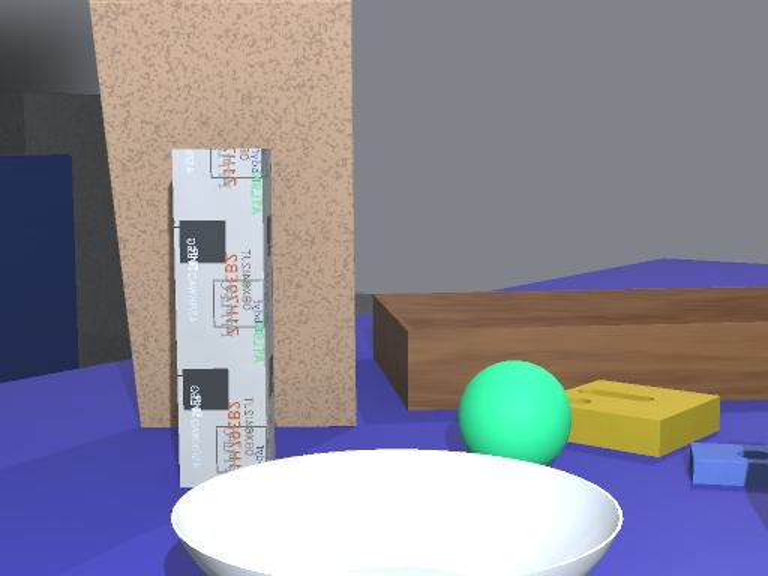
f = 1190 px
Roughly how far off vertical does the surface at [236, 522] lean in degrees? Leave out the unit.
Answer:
39
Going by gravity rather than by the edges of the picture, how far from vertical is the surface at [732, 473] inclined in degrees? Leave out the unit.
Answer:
0
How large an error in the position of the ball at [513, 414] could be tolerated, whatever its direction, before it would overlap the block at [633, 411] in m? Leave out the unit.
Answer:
0.045
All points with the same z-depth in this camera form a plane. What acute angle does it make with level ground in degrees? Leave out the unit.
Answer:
83
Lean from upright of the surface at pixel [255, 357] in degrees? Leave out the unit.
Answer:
0
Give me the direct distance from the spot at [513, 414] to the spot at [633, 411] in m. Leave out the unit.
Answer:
0.106
